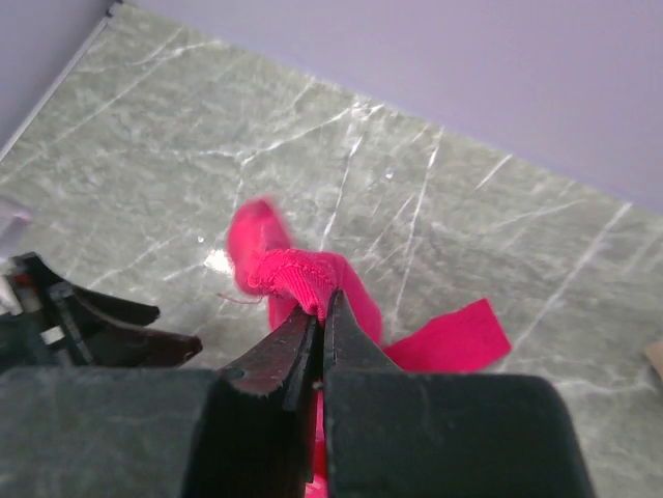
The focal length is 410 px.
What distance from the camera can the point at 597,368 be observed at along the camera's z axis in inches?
17.29

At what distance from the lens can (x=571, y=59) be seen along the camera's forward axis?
14.41 inches

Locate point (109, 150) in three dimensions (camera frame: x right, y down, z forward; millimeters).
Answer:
(-319, -133, 560)

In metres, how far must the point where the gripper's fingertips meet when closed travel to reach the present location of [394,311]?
0.335

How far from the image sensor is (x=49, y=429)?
0.101ft

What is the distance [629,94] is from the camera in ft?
1.208

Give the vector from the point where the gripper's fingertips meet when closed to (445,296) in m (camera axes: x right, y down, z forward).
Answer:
(0.129, 0.039, 0.323)

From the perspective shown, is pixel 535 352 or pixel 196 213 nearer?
pixel 535 352

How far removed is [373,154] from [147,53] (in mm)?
377

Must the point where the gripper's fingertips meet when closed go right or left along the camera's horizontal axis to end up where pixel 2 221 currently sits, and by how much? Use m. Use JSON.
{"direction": "left", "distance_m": 0.209}

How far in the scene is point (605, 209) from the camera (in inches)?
19.12

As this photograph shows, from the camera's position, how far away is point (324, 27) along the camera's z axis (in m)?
0.485

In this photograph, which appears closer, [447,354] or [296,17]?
[447,354]

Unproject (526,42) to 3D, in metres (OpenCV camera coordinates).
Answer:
(0.172, -0.188, 0.371)

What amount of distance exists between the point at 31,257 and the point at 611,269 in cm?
57.8

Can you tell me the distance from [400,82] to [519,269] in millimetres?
268

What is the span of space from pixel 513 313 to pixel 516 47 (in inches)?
10.95

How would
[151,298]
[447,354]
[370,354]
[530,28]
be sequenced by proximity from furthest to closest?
[151,298]
[447,354]
[530,28]
[370,354]

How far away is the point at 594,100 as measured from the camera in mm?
391

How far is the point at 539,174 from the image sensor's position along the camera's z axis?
1.651 feet

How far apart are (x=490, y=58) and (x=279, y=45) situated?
0.955 ft

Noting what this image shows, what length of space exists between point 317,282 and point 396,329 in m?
0.346

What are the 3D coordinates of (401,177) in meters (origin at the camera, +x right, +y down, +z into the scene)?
(0.078, -0.087, 0.516)

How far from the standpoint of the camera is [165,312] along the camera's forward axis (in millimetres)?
493

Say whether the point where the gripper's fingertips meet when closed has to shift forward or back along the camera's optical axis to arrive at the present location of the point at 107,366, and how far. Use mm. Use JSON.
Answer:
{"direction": "forward", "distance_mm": 132}

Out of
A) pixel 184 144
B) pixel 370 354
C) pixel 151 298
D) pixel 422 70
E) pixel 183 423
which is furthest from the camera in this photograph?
pixel 184 144
